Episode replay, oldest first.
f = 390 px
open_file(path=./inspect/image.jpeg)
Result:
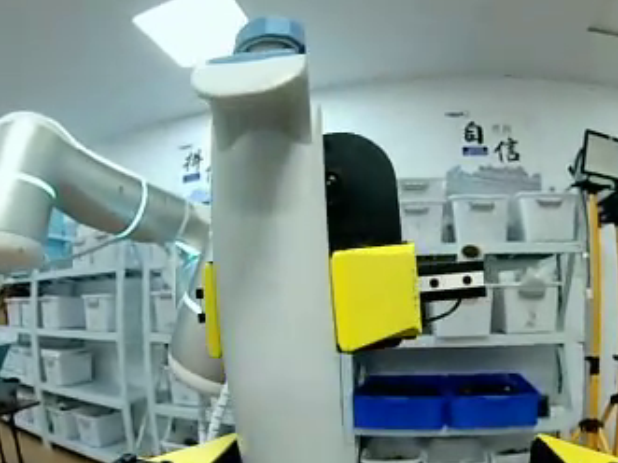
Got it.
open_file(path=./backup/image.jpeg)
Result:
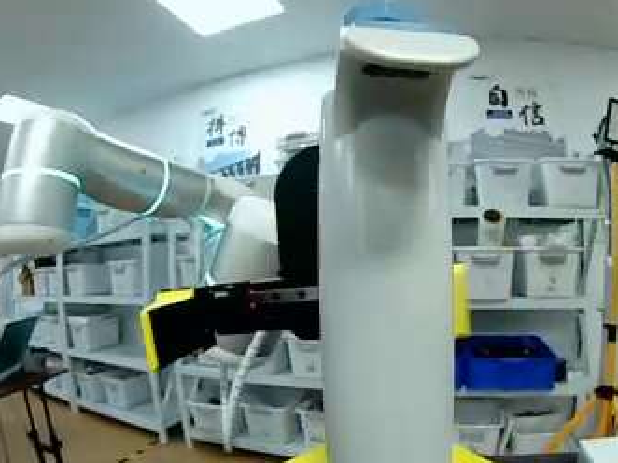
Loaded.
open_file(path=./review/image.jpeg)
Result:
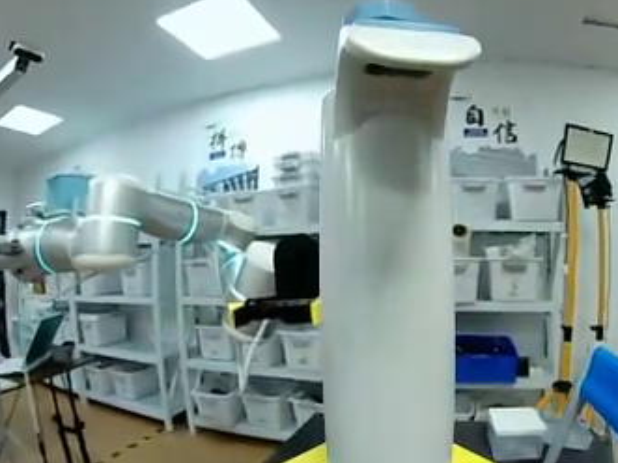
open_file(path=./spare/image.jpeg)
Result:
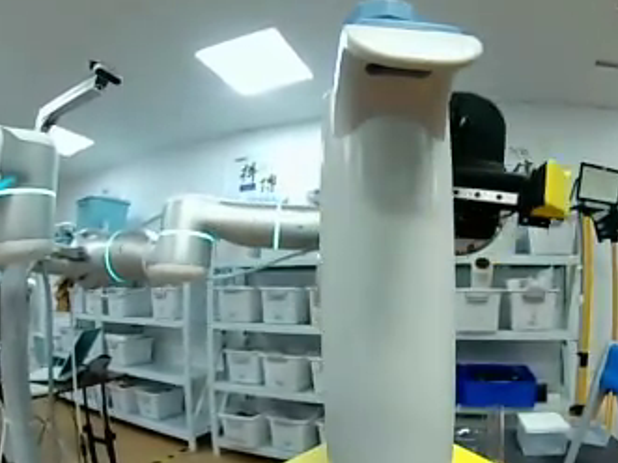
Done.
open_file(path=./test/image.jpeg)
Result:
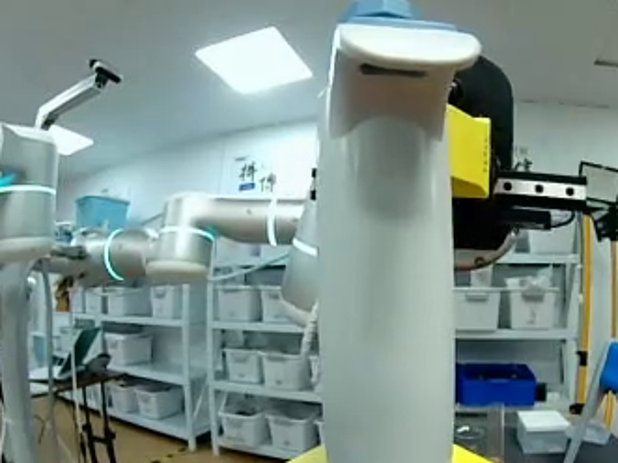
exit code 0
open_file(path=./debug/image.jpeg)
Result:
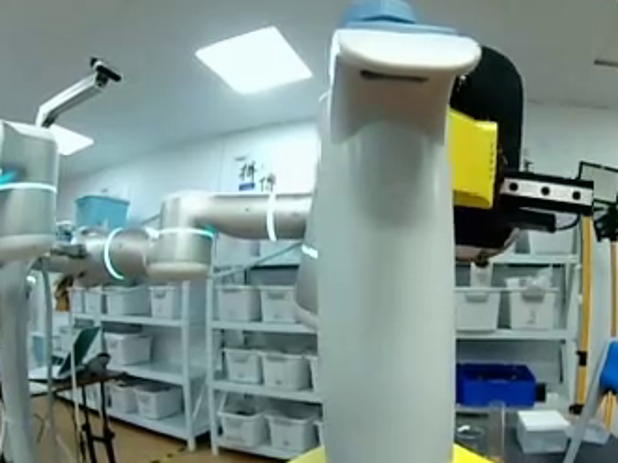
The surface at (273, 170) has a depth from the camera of 328 cm.
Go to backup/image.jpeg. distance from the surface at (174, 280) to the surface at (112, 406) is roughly 124 cm
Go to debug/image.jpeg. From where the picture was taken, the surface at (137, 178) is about 402 cm away.
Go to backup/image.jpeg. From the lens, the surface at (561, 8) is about 169 cm away.
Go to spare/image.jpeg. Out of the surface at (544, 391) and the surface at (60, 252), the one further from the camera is the surface at (544, 391).
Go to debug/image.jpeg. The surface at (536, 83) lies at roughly 228 cm from the camera.
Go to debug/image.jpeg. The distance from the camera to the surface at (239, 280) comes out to 312 cm.
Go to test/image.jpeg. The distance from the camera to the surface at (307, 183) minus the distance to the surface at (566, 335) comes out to 139 cm.
